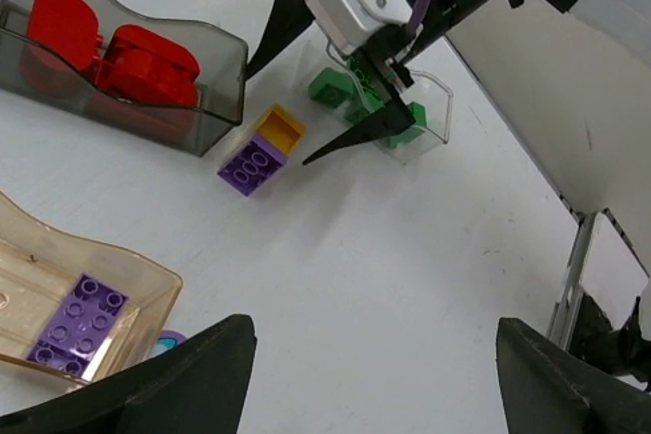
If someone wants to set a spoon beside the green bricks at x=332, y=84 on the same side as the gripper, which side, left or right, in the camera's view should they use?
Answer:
right
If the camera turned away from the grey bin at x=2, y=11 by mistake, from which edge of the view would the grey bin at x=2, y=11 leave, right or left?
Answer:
left
